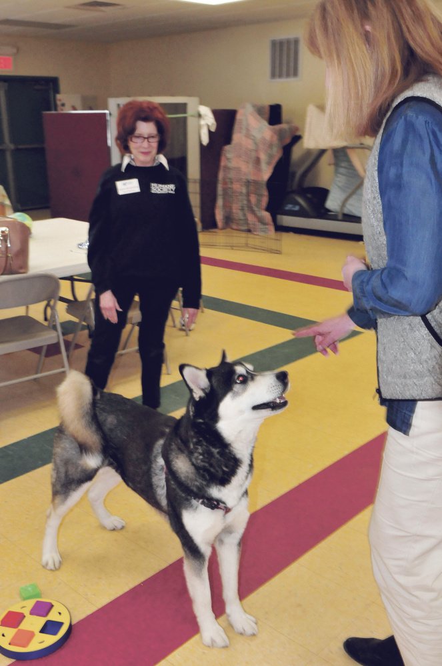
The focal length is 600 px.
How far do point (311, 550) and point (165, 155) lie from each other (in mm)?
7298

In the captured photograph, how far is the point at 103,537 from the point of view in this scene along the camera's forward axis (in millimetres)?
2416

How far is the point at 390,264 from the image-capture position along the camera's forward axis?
112cm

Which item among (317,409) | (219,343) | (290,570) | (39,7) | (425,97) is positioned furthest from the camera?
(39,7)

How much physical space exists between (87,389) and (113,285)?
88 cm

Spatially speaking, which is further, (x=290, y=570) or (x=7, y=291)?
(x=7, y=291)

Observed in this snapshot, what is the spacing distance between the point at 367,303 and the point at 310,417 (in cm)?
225

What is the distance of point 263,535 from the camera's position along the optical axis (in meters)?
2.38

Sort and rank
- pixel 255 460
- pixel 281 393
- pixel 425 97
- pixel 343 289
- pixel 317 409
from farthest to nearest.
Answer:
1. pixel 343 289
2. pixel 317 409
3. pixel 255 460
4. pixel 281 393
5. pixel 425 97

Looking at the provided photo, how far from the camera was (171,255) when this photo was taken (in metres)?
2.91

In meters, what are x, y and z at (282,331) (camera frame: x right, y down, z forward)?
(0.48, -0.01, 4.76)

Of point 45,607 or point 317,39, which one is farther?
point 45,607

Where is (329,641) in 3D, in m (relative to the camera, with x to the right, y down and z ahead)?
(0.34, 0.97, 1.90)

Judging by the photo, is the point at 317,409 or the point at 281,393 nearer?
the point at 281,393

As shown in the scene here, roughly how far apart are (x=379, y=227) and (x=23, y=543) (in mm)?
1894

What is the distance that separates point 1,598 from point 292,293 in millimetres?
4255

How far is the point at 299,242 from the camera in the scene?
847 centimetres

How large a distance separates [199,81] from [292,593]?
10.6 m

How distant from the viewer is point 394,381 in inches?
50.5

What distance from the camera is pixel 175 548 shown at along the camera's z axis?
2340 millimetres

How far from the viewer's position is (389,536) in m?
1.40

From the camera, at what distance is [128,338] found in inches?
165

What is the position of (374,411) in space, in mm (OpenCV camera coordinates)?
(874, 448, 3445)
